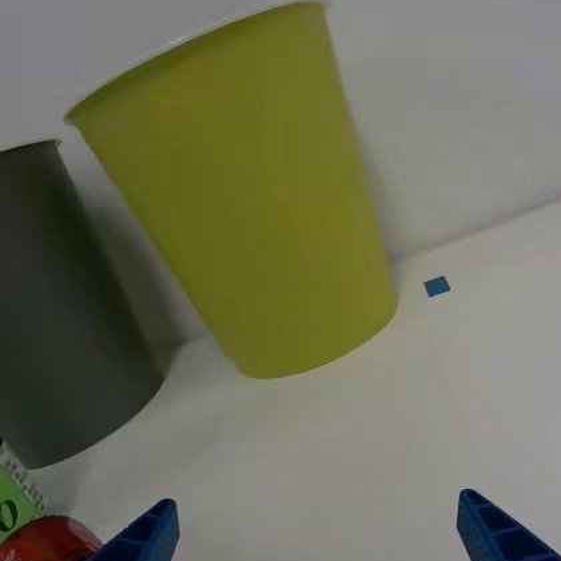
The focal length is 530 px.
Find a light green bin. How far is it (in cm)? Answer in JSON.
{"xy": [246, 184], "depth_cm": 33.7}
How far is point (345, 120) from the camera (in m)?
0.377
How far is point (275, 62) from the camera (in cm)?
31.6
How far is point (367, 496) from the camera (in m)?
0.259
